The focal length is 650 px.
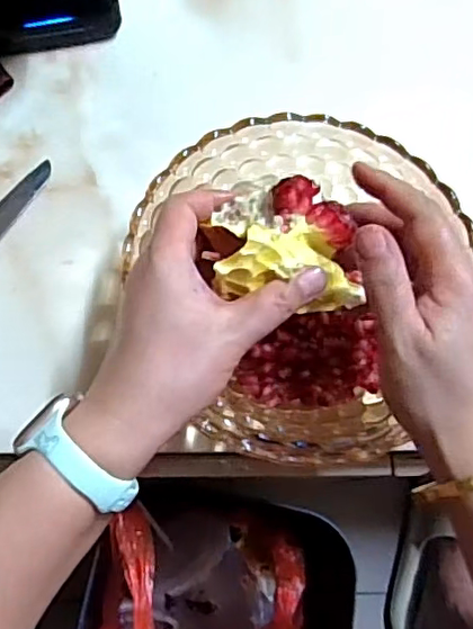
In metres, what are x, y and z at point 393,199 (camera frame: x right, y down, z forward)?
(0.081, -0.060, 0.342)

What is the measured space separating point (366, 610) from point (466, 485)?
0.622 meters

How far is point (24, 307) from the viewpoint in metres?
0.463

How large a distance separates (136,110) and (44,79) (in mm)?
79

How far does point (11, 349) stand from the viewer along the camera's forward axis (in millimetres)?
455

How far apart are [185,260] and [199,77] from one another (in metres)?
0.269

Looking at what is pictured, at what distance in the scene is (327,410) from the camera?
1.444ft

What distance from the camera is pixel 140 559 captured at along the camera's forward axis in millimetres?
500

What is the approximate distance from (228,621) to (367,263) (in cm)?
49.5

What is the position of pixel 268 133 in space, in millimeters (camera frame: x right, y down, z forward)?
(21, -127, 456)

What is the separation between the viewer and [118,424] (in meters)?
0.304

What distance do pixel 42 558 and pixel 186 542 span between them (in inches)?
15.07

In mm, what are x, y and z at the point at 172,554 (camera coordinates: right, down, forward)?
(-66, 245, 656)

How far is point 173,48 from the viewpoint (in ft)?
1.781

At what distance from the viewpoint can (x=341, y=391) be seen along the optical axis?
0.441 metres

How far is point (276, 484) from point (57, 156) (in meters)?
0.547

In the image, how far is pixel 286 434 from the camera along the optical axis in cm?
41.3

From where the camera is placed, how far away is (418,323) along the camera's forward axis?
0.316m
